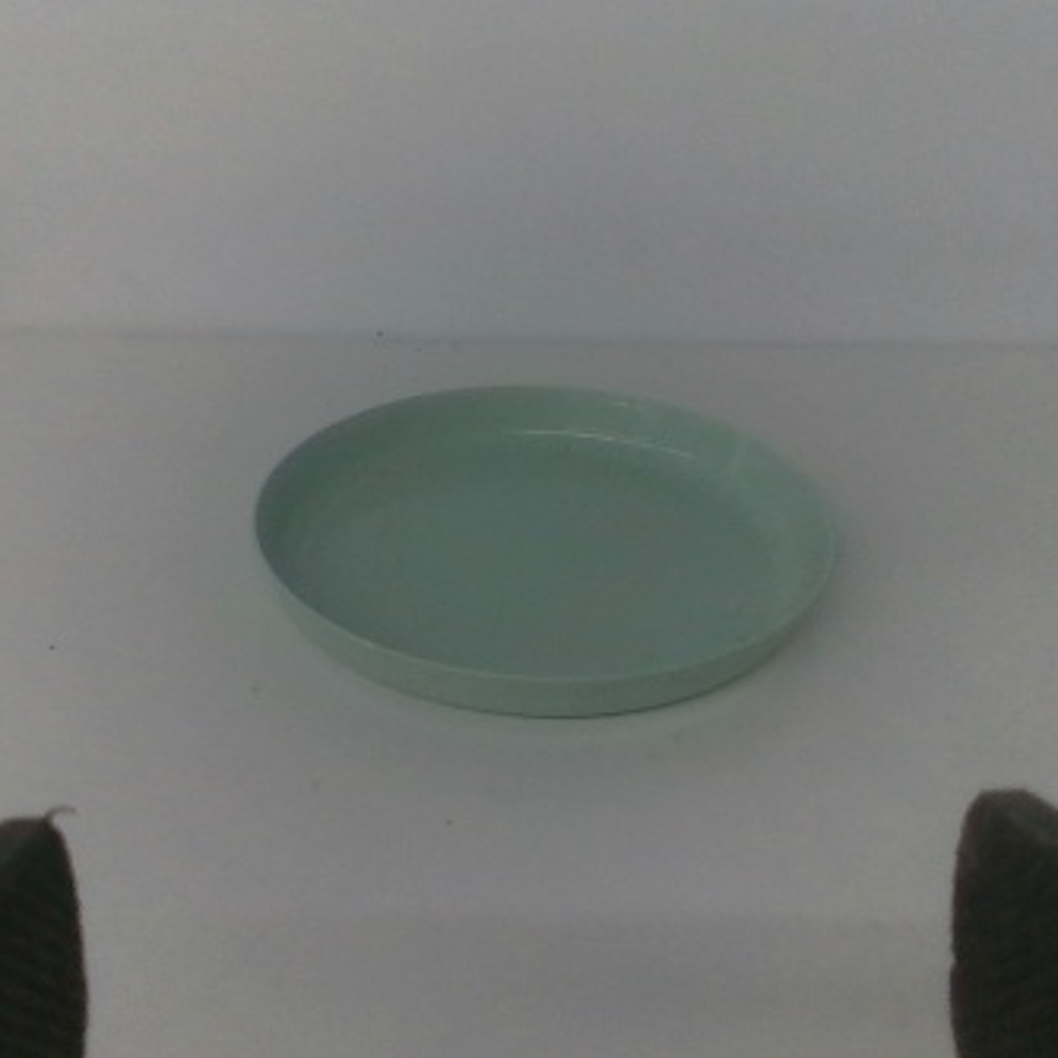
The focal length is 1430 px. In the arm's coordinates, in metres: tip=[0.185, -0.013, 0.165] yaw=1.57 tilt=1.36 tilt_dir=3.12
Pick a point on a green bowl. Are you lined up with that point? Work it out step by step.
Green bowl: pixel (543, 549)
Going straight down, the gripper lands: below the image
Error right in the image ≈ 0.032 m
Error up in the image ≈ 0.317 m
Image right, in the arm's axes = (cos(yaw), sin(yaw)) = (cos(1.57), sin(1.57)) = (0.001, 1.000)
Image up, in the arm's axes = (-sin(yaw), cos(yaw)) = (-1.000, 0.001)
Move = error right · image right + error up · image up = 0.032 · (0.001, 1.000) + 0.317 · (-1.000, 0.001) = (-0.317, 0.032) m
Target = tip + move = (0.185, -0.013) + (-0.317, 0.032) = (-0.132, 0.019) m
Distance to move = √((-0.317)² + 0.032²) = 0.319 m
Lined up (within 0.02 m)? 0.319 ≥ 0.02, so no
